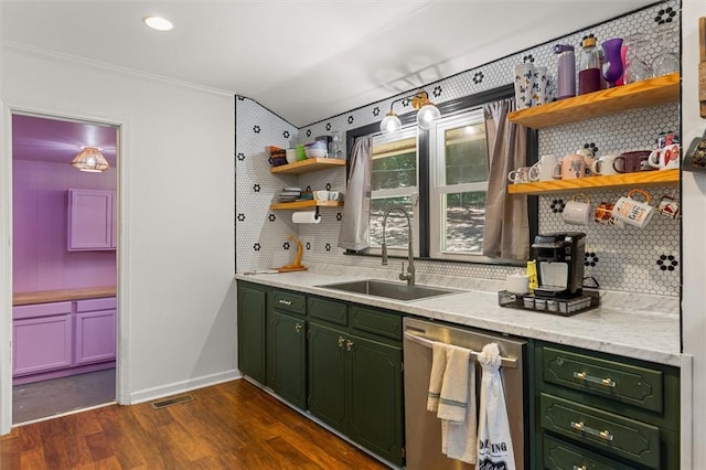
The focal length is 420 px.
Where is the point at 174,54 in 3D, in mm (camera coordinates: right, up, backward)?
(-1189, 1203, -2805)

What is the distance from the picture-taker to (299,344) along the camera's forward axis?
2791 mm

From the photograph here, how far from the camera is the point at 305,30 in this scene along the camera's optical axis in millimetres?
2477

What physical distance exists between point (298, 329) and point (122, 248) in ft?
4.64

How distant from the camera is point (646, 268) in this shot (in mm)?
1834

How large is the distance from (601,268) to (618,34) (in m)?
1.08

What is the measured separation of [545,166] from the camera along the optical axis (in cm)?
196

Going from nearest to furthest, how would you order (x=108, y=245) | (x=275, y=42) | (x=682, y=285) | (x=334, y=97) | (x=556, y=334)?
1. (x=682, y=285)
2. (x=556, y=334)
3. (x=275, y=42)
4. (x=334, y=97)
5. (x=108, y=245)

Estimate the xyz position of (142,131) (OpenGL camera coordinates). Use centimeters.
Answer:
(-155, 76, -310)

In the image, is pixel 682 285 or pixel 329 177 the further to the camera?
pixel 329 177

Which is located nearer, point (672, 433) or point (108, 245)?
point (672, 433)

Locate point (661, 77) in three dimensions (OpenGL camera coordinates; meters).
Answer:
(1.15, 0.59, -1.57)

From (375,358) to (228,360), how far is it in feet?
5.88

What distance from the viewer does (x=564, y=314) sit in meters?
1.73

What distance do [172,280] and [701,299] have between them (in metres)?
3.14

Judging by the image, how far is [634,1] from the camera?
71.8 inches

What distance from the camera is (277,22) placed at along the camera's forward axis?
94.7 inches

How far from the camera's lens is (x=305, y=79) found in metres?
3.14

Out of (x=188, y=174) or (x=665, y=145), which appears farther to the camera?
(x=188, y=174)

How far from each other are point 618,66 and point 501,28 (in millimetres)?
654

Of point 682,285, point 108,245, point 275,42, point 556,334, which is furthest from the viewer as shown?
point 108,245

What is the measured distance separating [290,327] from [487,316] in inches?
59.2

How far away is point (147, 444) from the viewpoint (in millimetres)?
2467
